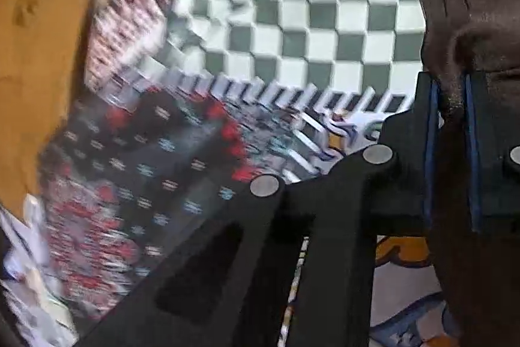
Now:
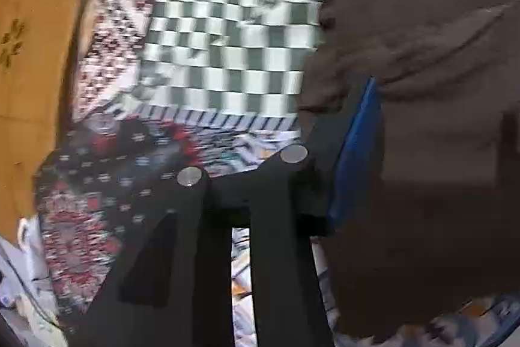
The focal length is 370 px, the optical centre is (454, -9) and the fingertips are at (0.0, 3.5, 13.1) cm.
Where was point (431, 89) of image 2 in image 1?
out of view
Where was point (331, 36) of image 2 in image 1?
out of view
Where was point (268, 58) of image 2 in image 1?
[338, 14]
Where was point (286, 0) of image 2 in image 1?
out of view
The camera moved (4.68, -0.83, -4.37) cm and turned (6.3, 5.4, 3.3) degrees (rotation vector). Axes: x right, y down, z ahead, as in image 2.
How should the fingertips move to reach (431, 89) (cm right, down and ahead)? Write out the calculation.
In image 1: out of view, so can't triangulate
Depth by eye ≈ 17.2 cm
Right of the camera = (x - centre x) · depth / focal length = (431 - 454) · 17.2 / 370 = -1.1 cm
Down from the camera = (y - centre y) · depth / focal length = (89 - (-9)) · 17.2 / 370 = 4.6 cm
From the fingertips = (right, down, depth) - fingertips = (-1.1, 4.6, 17.2) - (0.0, 3.5, 13.1) = (-1.1, 1.1, 4.1) cm
If I closed now, would that point be between the fingertips? no
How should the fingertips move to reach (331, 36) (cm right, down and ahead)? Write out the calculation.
In image 1: out of view, so can't triangulate
Depth by eye ≈ 19.0 cm
Right of the camera ≈ -6.6 cm
Down from the camera ≈ 2.4 cm
From the fingertips = (right, down, depth) - fingertips = (-6.6, 2.4, 19.0) - (0.0, 3.5, 13.1) = (-6.6, -1.1, 5.9) cm
If I closed now, would that point be between the fingertips? no
